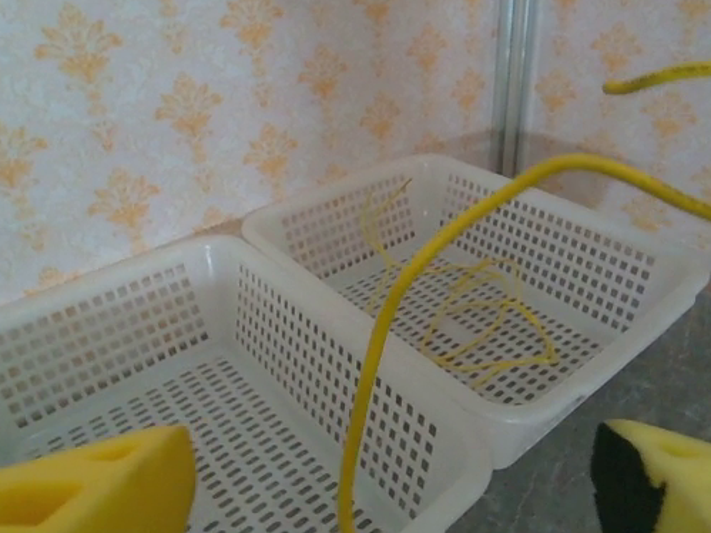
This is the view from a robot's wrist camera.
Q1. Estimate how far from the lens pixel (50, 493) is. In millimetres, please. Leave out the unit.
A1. 75

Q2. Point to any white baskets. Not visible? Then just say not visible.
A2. (91, 331)

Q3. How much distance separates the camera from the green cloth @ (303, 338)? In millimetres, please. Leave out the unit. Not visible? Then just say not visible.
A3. not visible

